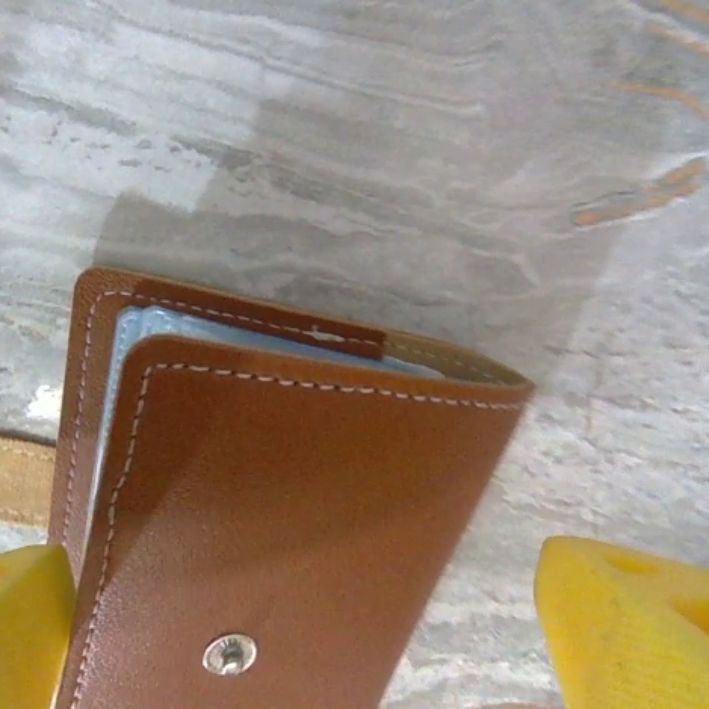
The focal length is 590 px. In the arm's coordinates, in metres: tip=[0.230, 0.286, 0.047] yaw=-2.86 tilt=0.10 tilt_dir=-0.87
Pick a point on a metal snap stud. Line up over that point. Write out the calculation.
Metal snap stud: pixel (229, 656)
Where the gripper would land: (306, 570)
Error right in the image ~ -0.013 m
Error up in the image ~ -0.017 m
Image right, in the arm's axes = (cos(yaw), sin(yaw)) = (cos(-2.86), sin(-2.86)) = (-0.961, -0.278)
Image up, in the arm's axes = (-sin(yaw), cos(yaw)) = (0.278, -0.961)
Move = error right * image right + error up * image up = -0.013 * (-0.961, -0.278) + (-0.017) * (0.278, -0.961) = (0.008, 0.020) m
New position = tip + move = (0.230, 0.286) + (0.008, 0.020) = (0.238, 0.306) m
Distance to move = sqrt(0.008**2 + 0.020**2) = 0.022 m
Already lined up (within 0.02 m)? 0.022 >= 0.02, so no
